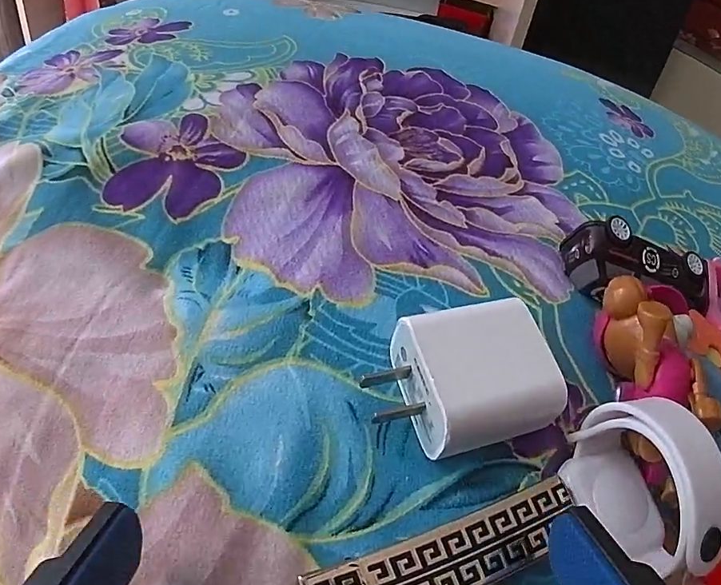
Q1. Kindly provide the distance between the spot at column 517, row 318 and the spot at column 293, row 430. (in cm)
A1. 7.7 centimeters.

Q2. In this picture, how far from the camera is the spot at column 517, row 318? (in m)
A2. 0.148 meters.

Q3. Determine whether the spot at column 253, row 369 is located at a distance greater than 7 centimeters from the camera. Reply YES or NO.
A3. YES.

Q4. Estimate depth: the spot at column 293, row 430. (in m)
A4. 0.139 meters.

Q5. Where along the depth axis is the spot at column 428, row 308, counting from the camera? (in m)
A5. 0.178 meters.

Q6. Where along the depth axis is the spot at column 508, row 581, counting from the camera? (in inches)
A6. 4.6 inches.

